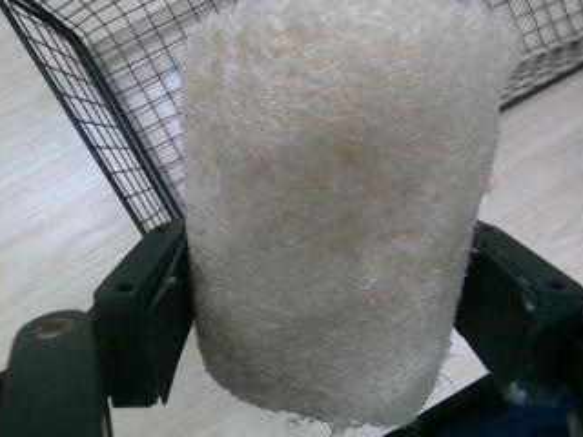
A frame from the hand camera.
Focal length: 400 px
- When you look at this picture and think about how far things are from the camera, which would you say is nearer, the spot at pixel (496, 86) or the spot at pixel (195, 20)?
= spot at pixel (496, 86)
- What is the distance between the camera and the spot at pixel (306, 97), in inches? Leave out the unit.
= 2.2
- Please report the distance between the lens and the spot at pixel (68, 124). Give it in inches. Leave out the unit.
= 9.5
